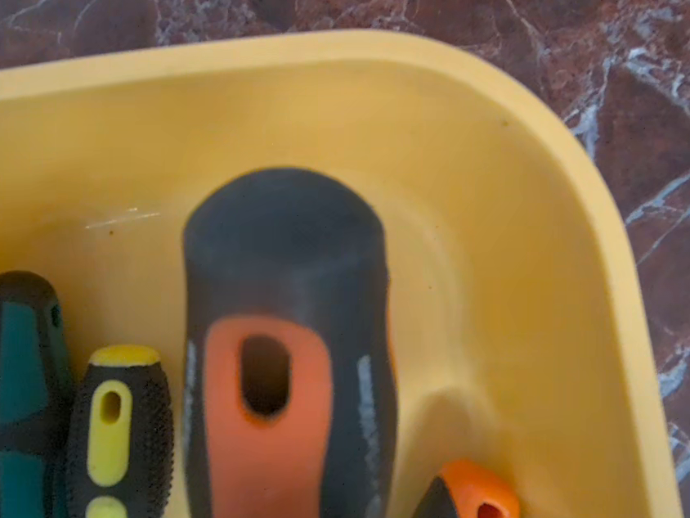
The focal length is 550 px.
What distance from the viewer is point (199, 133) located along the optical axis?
0.124 metres

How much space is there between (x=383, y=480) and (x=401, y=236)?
0.306 ft

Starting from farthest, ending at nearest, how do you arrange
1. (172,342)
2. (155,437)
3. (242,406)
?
(172,342) → (155,437) → (242,406)

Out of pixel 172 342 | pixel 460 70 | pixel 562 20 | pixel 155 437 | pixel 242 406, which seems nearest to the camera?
pixel 242 406

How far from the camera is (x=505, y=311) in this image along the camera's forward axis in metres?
0.145

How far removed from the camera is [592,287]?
0.109 m

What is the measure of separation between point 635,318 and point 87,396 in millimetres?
120

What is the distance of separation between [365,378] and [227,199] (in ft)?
0.090

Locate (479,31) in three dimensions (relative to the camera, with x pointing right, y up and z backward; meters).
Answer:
(0.042, 0.068, -0.179)

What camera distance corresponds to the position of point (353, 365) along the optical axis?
0.226ft

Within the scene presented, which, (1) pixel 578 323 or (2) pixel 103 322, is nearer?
(1) pixel 578 323

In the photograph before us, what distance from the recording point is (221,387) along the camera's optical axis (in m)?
0.068

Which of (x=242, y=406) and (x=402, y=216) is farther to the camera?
(x=402, y=216)

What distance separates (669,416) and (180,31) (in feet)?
0.603

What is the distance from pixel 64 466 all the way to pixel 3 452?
0.015 metres

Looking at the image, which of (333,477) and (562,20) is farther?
(562,20)

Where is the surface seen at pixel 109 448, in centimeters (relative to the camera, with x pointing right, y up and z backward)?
(-5.8, -4.3, -12.9)

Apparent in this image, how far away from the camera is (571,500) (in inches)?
4.98

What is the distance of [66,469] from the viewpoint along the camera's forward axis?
13.1cm

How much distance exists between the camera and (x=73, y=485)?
5.10 inches

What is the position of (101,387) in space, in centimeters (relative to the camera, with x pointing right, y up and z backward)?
(-6.1, -3.0, -13.2)

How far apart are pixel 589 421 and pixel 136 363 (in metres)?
0.103

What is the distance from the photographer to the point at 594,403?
113 mm
